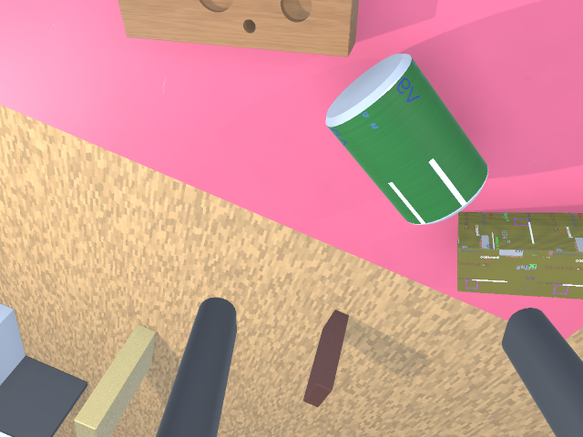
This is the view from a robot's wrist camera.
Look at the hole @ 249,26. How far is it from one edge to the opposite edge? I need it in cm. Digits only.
0.9
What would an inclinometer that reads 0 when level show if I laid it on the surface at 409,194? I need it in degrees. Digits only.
13
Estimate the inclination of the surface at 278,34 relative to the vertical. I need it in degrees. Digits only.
90
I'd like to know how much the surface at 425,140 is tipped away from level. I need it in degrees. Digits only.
37
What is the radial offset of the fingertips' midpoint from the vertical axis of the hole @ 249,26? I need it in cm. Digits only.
12.0
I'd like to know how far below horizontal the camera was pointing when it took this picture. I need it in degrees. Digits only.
48
